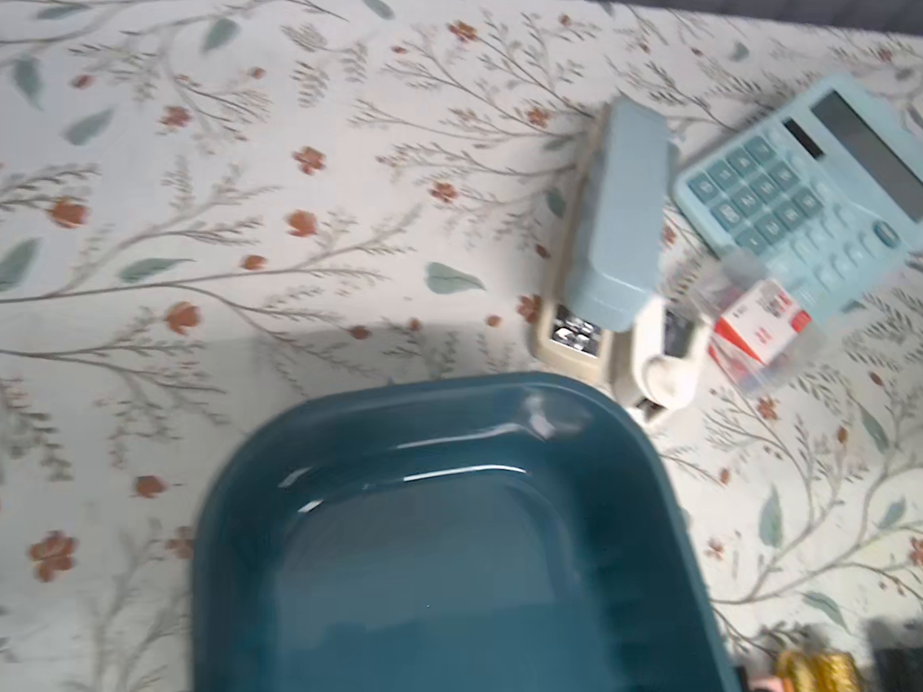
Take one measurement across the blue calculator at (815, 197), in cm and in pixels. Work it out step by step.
Actual span ~ 12.1 cm
Endpoints: (757, 125), (883, 280)
Span in pixels = sqrt((883 - 757)**2 + (280 - 125)**2) = 200 px
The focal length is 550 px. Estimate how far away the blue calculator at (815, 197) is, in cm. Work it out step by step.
Distance = focal length * actual span / span in pixels = 550 * 12.1 / 200 = 33.3 cm
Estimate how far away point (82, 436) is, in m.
0.227
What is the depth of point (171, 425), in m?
0.236
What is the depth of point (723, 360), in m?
0.301
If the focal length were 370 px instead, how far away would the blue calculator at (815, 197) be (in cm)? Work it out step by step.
Distance = focal length * actual span / span in pixels = 370 * 12.1 / 200 = 22.4 cm
